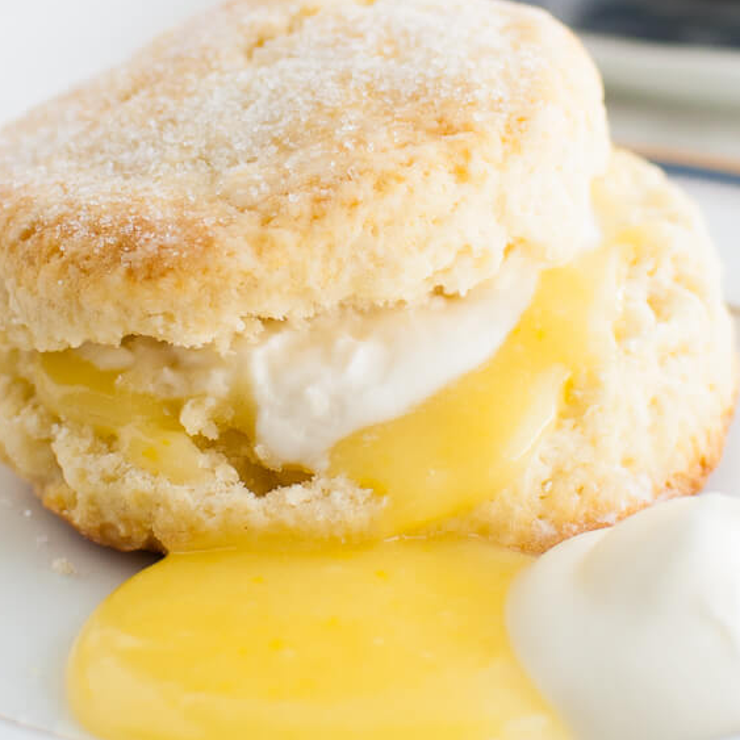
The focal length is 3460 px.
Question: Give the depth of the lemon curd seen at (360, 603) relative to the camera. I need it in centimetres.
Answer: roughly 29.0 cm

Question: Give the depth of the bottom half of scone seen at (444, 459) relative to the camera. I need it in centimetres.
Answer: roughly 30.2 cm

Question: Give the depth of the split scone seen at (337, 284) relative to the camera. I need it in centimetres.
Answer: roughly 29.7 cm

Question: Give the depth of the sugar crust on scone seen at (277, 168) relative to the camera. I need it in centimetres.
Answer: roughly 30.2 cm

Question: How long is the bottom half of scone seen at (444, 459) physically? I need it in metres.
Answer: roughly 0.064 m

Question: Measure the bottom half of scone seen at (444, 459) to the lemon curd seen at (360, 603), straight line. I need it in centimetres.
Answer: roughly 1.8 cm

